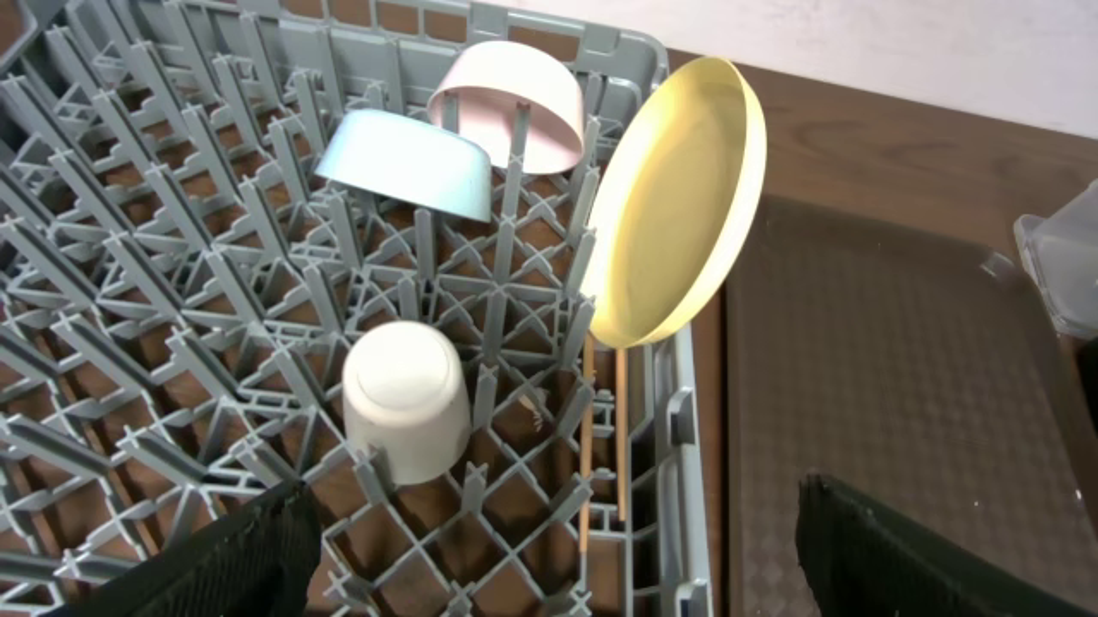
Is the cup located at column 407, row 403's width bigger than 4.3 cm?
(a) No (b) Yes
b

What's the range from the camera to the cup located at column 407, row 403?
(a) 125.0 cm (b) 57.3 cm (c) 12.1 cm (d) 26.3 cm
d

